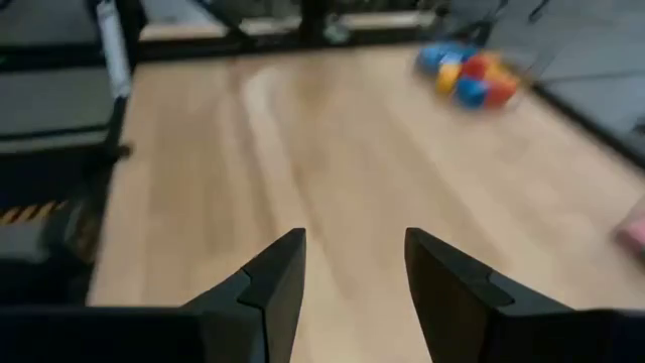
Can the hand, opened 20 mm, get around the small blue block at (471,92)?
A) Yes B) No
B
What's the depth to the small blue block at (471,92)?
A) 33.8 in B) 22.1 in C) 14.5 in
B
